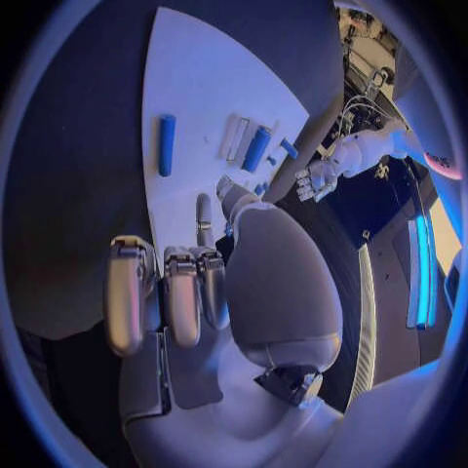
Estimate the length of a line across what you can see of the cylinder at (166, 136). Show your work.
Actual size ≈ 4.8 cm
Edges: (163, 175), (168, 115)
Size in the image = √((168 - 163)² + (175 - 115)²) = 60 px
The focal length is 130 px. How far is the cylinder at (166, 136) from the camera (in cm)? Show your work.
Distance = focal length · actual size / size in the image = 130 · 4.8 / 60 = 10.4 cm
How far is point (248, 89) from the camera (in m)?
0.127
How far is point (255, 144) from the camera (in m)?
0.178
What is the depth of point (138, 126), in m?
0.086
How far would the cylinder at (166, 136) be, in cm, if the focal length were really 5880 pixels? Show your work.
Distance = focal length · actual size / size in the image = 5880 · 4.8 / 60 = 470.4 cm
